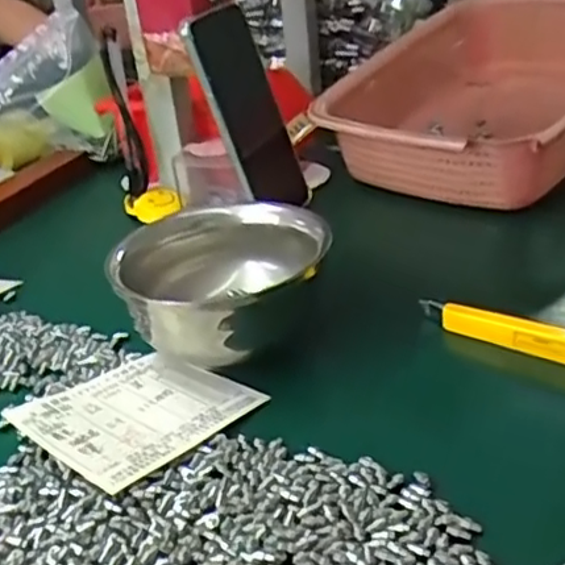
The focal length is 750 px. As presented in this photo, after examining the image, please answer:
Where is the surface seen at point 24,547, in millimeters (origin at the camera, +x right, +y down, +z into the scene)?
(-112, 115, 319)

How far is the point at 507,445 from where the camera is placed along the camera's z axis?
18.04 inches

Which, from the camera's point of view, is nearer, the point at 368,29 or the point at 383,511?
the point at 383,511

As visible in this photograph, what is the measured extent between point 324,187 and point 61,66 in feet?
0.92

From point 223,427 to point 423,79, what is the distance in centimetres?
59.6

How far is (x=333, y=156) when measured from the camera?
27.27 inches

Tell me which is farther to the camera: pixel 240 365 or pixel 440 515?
pixel 240 365

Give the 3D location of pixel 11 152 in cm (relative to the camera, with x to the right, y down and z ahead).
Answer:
(-27.5, -13.2, 76.1)

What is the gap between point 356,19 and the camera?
2.768 ft

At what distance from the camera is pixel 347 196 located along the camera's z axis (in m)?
0.66

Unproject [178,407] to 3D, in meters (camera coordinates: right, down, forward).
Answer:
(-0.056, 0.067, 0.398)

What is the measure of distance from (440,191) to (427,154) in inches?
1.54

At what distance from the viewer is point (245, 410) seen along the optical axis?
15.57 inches

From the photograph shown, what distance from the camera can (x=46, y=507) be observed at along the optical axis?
340 mm

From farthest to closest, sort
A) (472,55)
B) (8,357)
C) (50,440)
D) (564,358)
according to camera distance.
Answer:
1. (472,55)
2. (8,357)
3. (564,358)
4. (50,440)

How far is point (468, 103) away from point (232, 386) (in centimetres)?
45.7

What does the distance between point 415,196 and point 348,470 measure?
0.32 meters

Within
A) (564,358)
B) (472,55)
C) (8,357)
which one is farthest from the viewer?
(472,55)

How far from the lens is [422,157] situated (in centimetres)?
57.1

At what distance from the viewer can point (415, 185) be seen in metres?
0.60

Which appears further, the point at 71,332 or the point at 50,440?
the point at 71,332

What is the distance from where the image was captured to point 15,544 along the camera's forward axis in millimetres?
320

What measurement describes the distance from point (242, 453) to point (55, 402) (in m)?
0.11
